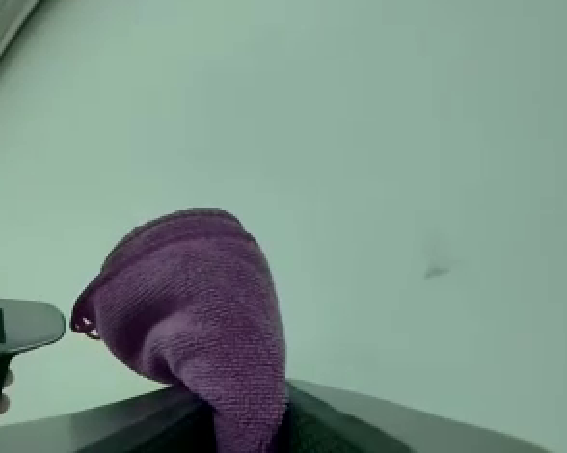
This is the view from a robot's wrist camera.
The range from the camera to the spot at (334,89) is 39 cm.
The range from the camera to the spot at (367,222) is 35 cm.
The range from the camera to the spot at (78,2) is 85 cm.
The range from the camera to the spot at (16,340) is 14 cm.
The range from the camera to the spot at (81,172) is 60 cm.
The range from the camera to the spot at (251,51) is 46 cm.
